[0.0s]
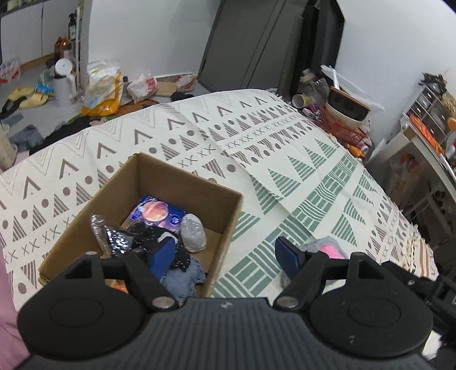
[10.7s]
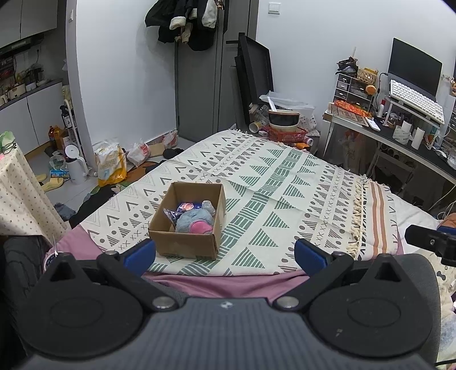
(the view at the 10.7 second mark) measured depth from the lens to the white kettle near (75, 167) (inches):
51.8
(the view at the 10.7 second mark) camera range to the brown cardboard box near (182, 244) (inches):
18.3
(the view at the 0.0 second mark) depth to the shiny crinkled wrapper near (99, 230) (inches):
7.9
